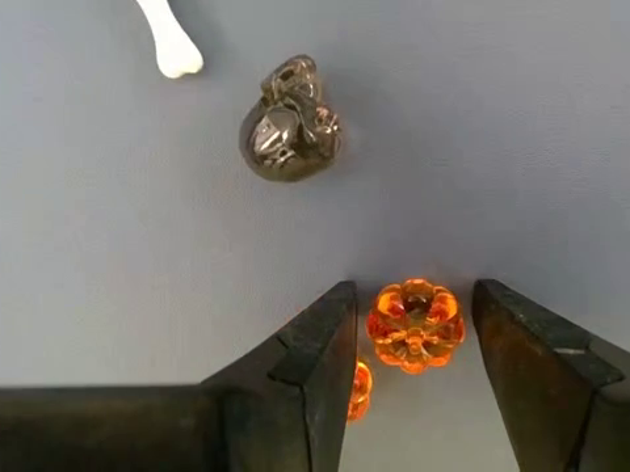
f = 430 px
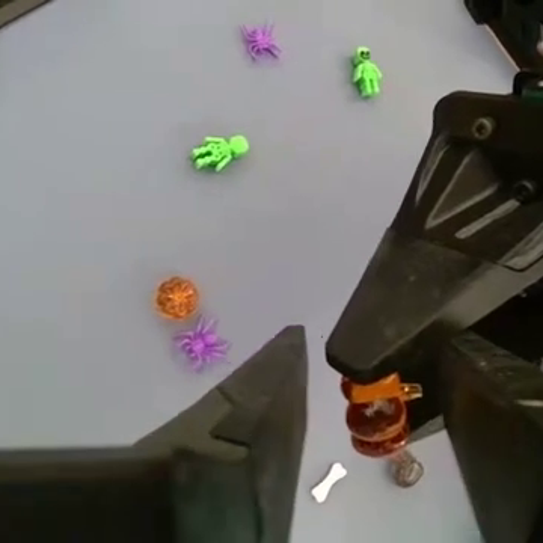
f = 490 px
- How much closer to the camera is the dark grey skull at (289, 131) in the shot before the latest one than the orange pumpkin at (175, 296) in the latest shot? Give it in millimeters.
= 193
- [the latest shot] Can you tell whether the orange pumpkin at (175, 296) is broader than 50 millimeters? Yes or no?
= No.
